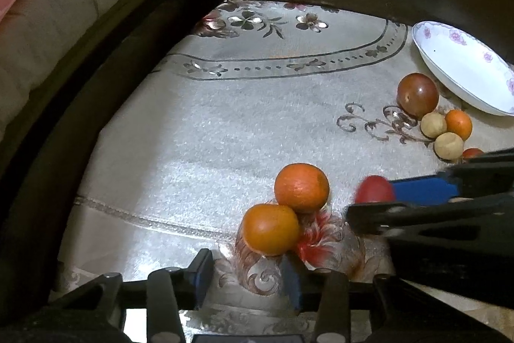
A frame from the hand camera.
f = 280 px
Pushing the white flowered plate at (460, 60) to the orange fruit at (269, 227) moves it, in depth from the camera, closer
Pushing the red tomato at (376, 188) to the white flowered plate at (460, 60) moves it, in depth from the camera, farther
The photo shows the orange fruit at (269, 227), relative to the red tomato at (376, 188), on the left.
